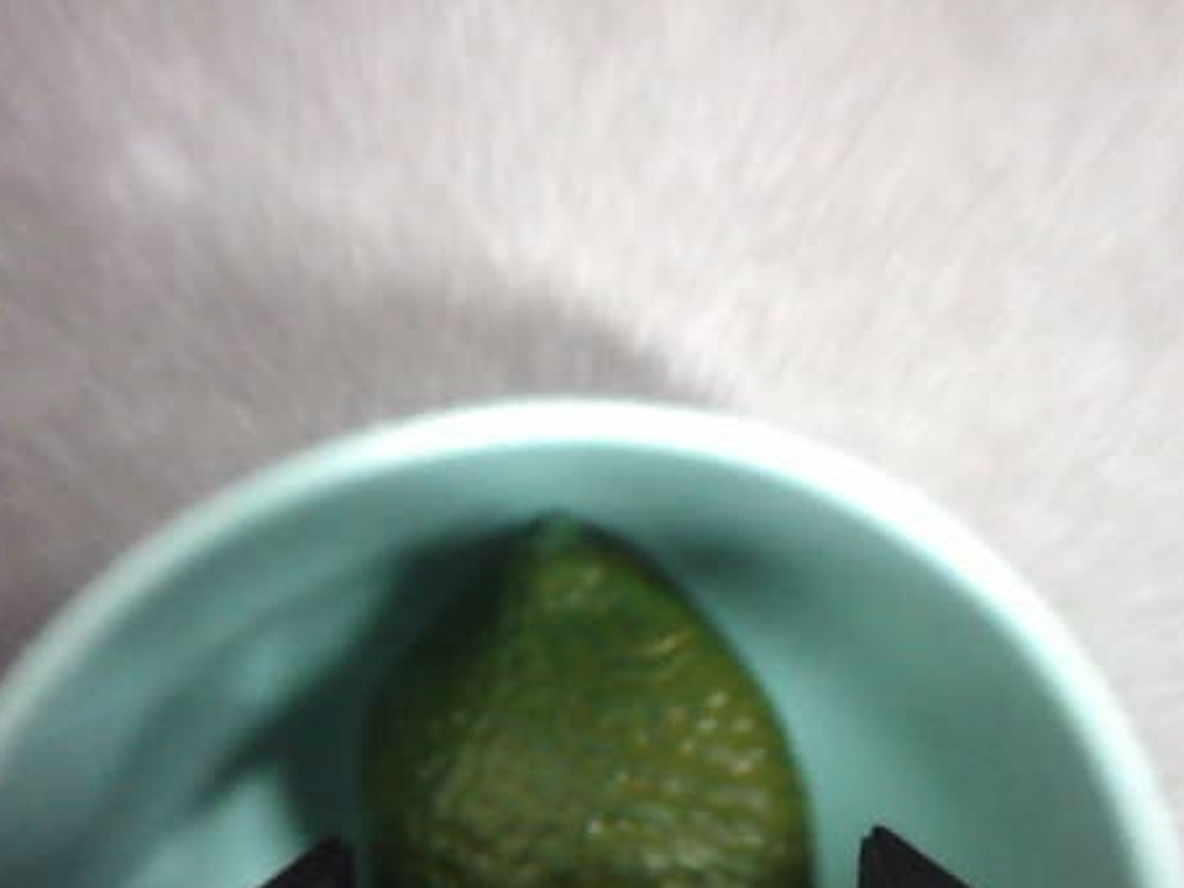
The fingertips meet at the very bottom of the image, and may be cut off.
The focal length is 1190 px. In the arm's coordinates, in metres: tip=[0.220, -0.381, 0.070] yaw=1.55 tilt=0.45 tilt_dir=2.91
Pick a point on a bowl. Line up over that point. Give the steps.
Bowl: pixel (163, 750)
Going straight down, the gripper lands at: (621, 868)
Error right in the image ≈ -0.050 m
Error up in the image ≈ 0.012 m
Image right, in the arm's axes = (cos(yaw), sin(yaw)) = (cos(1.55), sin(1.55)) = (0.021, 1.000)
Image up, in the arm's axes = (-sin(yaw), cos(yaw)) = (-1.000, 0.021)
Move = error right × image right + error up × image up = -0.050 × (0.021, 1.000) + 0.012 × (-1.000, 0.021) = (-0.013, -0.050) m
Goal = tip + move = (0.220, -0.381) + (-0.013, -0.050) = (0.207, -0.431) m
Length of the move = √((-0.013)² + (-0.050)²) = 0.052 m
Lined up before moving (within 0.02 m)? 0.052 ≥ 0.02, so no
